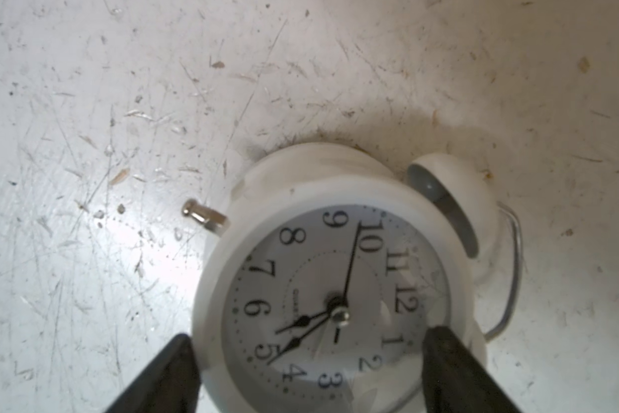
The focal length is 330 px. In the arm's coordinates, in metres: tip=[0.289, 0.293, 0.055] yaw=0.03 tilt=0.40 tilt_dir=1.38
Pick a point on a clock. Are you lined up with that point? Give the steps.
Clock: pixel (340, 250)
Where the gripper would land: (308, 353)
Offset right in the picture ≈ 0.008 m
Offset up in the picture ≈ 0.029 m
Picture right, in the arm's axes = (cos(yaw), sin(yaw)) = (cos(0.03), sin(0.03)) = (1.000, 0.030)
Picture up, in the arm's axes = (-sin(yaw), cos(yaw)) = (-0.030, 1.000)
Move = offset right × picture right + offset up × picture up = 0.008 × (1.000, 0.030) + 0.029 × (-0.030, 1.000) = (0.007, 0.029) m
Target = tip + move = (0.289, 0.293) + (0.007, 0.029) = (0.296, 0.322) m
Length of the move = √(0.007² + 0.029²) = 0.030 m
Lined up (within 0.02 m)? 0.030 ≥ 0.02, so no
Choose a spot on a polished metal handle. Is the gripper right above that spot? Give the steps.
Polished metal handle: pixel (495, 331)
Where the gripper would land: (308, 353)
Offset right in the picture ≈ 0.087 m
Offset up in the picture ≈ -0.023 m, after correcting for the viewing angle (in raw pixels, the point is above the landing spot)
Picture right, in the arm's axes = (cos(yaw), sin(yaw)) = (cos(0.03), sin(0.03)) = (1.000, 0.030)
Picture up, in the arm's axes = (-sin(yaw), cos(yaw)) = (-0.030, 1.000)
Move = offset right × picture right + offset up × picture up = 0.087 × (1.000, 0.030) + (-0.023) × (-0.030, 1.000) = (0.088, -0.020) m
Target = tip + move = (0.289, 0.293) + (0.088, -0.020) = (0.377, 0.273) m
Length of the move = √(0.088² + (-0.020)²) = 0.090 m
Lined up (within 0.02 m)? 0.090 ≥ 0.02, so no
